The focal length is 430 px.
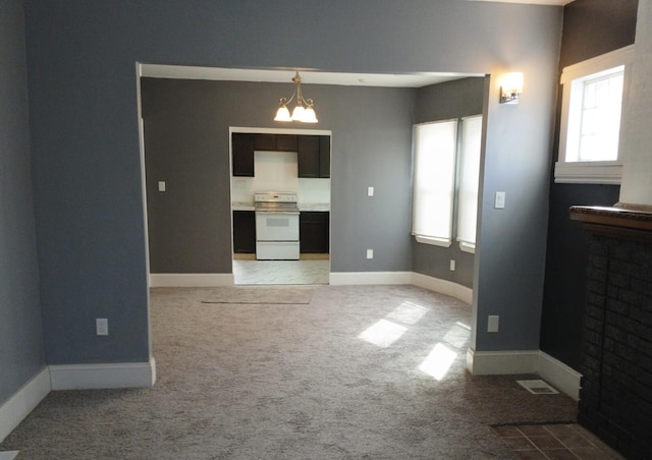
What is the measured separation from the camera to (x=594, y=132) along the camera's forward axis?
2996mm

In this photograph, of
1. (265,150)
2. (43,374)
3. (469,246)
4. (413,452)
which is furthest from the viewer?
(265,150)

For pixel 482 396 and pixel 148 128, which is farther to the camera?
pixel 148 128

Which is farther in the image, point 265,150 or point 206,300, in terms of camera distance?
point 265,150

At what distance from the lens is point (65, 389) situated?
9.98ft

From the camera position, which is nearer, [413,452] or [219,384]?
[413,452]

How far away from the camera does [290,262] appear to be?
25.1 ft

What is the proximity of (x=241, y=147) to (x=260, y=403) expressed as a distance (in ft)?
17.7

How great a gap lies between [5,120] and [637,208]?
11.7 feet

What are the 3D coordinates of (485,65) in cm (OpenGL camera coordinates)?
(115, 119, -314)

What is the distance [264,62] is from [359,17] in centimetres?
72

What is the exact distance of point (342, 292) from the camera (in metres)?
5.69

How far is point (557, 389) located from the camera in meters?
3.14

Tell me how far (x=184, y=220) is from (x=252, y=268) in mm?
1621

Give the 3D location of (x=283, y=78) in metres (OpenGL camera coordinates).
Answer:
(-0.54, 1.92, -5.50)

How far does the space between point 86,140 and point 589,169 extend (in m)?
3.34

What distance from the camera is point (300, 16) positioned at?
295cm

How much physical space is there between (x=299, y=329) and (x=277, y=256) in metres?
3.49

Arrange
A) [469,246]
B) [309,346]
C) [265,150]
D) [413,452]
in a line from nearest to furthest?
1. [413,452]
2. [309,346]
3. [469,246]
4. [265,150]

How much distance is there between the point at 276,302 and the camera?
521 centimetres

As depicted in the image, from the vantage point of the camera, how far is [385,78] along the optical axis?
5.30 meters

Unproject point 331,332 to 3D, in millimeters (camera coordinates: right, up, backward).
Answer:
(55, -1003, -4250)

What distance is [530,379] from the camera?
3.32 meters
